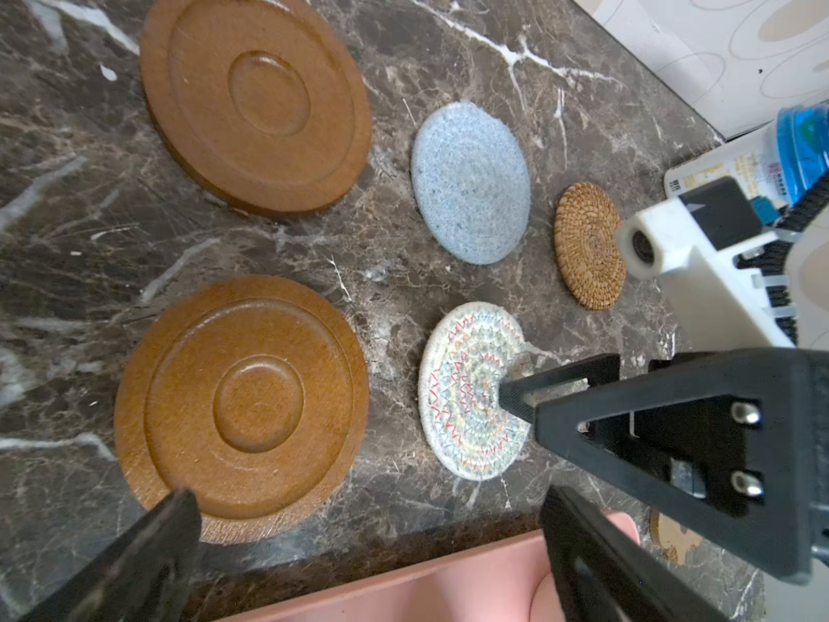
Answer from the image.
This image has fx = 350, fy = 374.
Q1. The brown disc at (248,72): lateral and vertical shift needed to align the TCP? [inches]
A1. Needs 2.3 inches left and 4.3 inches up to point at the brown disc at (248,72).

Q2. Which way is the blue-grey crochet coaster at (466,165) from the hand, and how far along each of the hand's axes? [inches]
A2. Move 2.6 inches right, 2.5 inches up and 7.5 inches forward.

Q3. On which side, left or right, of the fingers is the brown wooden saucer-shaped coaster at (242,418)?
A3. For the brown wooden saucer-shaped coaster at (242,418), it's left.

Q4. Moving forward 5 inches along where it's aimed, does the hand stay short of the brown wooden saucer-shaped coaster at (242,418)?
A4. no

Q5. Report the distance the brown disc at (248,72) lies ahead of the fingertips along the gripper's heading. [inches]
A5. 5.4 inches ahead.

